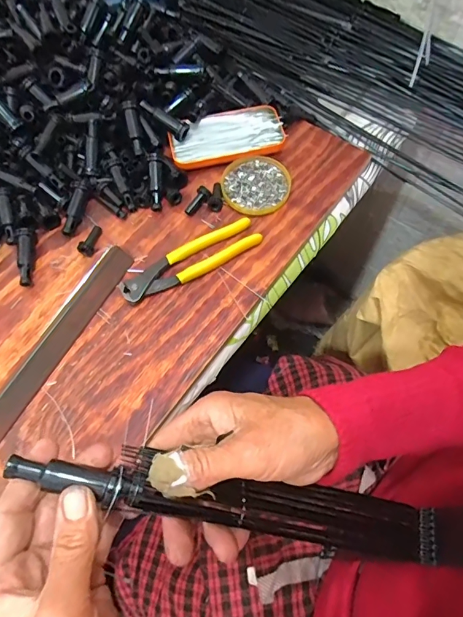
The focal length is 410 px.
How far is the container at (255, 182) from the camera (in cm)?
50.9
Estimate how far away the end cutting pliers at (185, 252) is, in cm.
46.4
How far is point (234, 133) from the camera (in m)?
0.53
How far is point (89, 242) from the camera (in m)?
0.48
